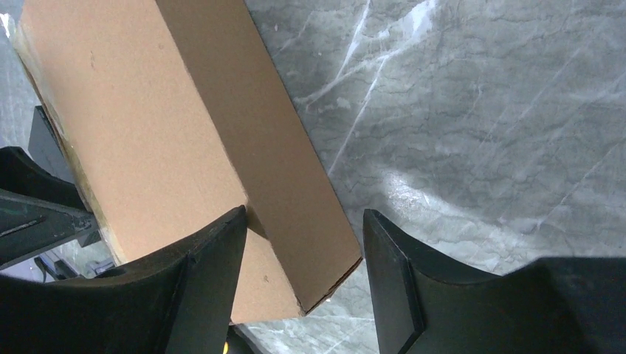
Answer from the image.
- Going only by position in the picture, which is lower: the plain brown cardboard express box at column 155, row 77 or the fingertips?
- The fingertips.
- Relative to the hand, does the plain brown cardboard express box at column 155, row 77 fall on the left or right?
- Left.
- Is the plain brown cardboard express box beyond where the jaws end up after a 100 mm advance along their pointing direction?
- Nope.
